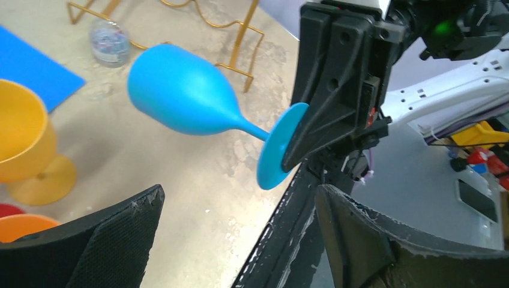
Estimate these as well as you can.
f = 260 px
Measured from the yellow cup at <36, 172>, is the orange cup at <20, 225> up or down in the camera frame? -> down
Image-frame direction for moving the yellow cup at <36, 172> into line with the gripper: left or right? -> right
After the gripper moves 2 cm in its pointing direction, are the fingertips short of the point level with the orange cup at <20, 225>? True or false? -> false
